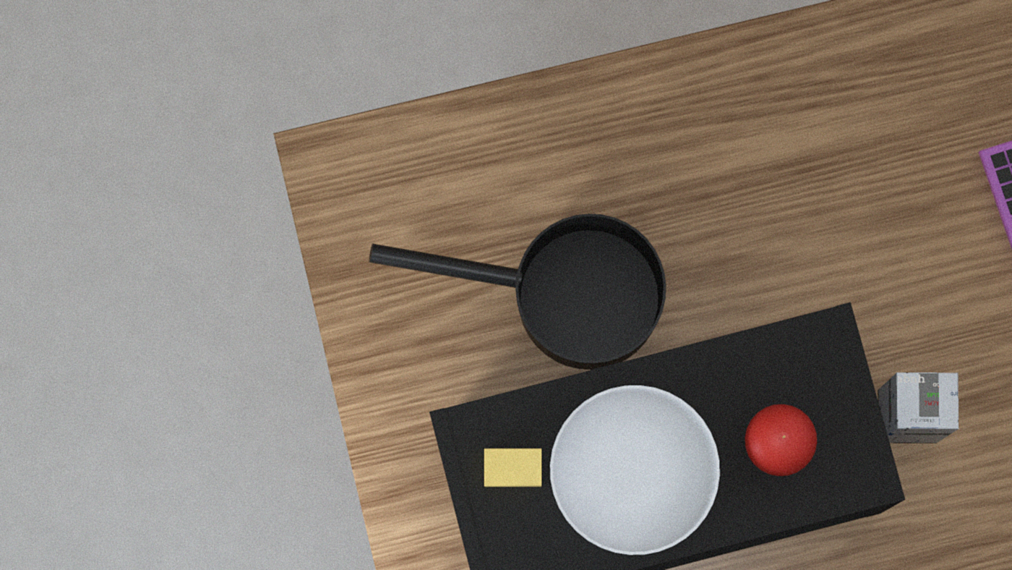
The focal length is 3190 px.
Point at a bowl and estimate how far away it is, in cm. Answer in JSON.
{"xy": [635, 469], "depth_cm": 341.3}
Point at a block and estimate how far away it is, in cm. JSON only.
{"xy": [512, 467], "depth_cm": 339.7}
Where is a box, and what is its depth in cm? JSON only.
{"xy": [919, 406], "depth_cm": 347.7}
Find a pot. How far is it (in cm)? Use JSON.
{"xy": [570, 287], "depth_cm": 368.7}
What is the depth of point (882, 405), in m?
3.617
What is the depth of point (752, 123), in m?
3.715
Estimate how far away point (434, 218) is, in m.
3.703
